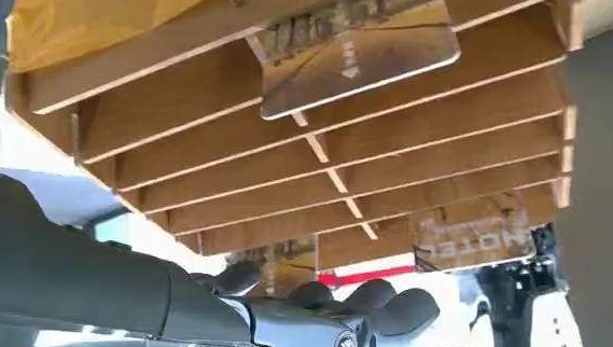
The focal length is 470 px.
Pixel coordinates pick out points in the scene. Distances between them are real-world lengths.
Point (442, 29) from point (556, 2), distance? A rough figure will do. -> Just about 7cm.
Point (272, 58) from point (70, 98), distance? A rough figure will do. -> Just about 8cm.
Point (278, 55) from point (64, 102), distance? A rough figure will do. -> Just about 9cm.
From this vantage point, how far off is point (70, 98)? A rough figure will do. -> Point (70, 98) sits about 17cm away.
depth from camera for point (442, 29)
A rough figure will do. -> It's 12cm away.
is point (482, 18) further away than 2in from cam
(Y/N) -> Y.
